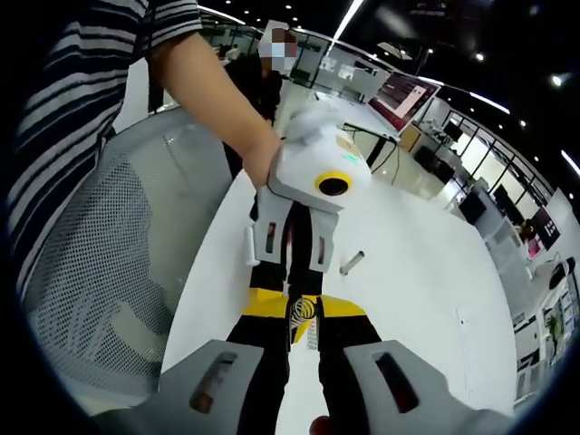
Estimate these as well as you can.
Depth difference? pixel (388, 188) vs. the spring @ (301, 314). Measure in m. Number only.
0.482
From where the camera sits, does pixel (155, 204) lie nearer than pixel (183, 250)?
Yes.
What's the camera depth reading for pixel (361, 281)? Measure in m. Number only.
0.303
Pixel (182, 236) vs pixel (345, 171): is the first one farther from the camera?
Yes.
